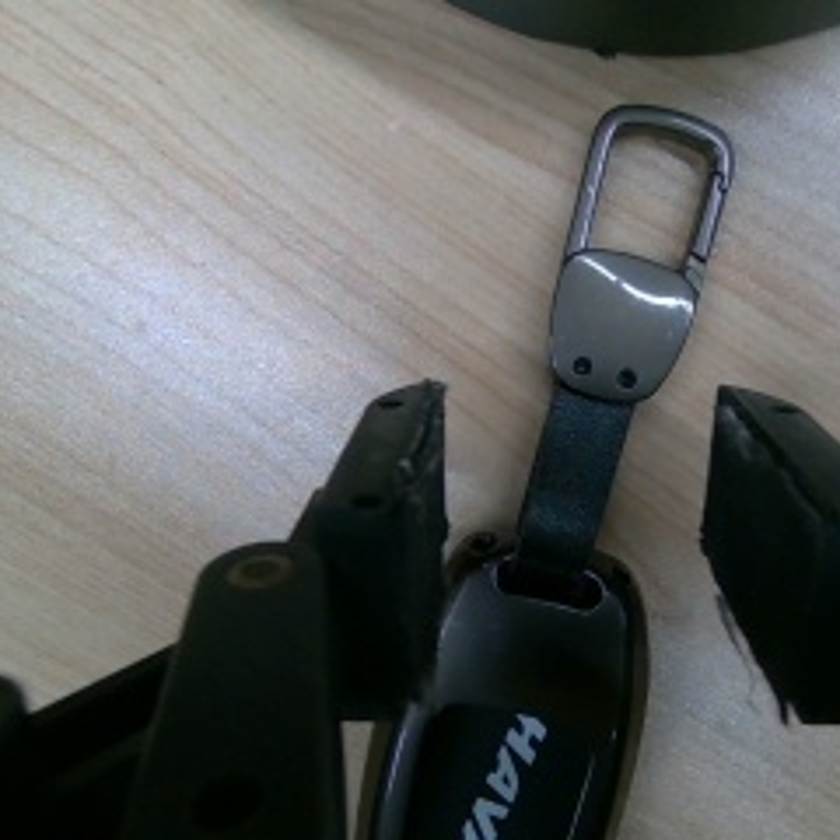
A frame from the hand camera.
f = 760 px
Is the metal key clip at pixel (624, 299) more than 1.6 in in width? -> no
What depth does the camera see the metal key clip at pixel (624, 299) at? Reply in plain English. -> The metal key clip at pixel (624, 299) is at a depth of 3.7 in.
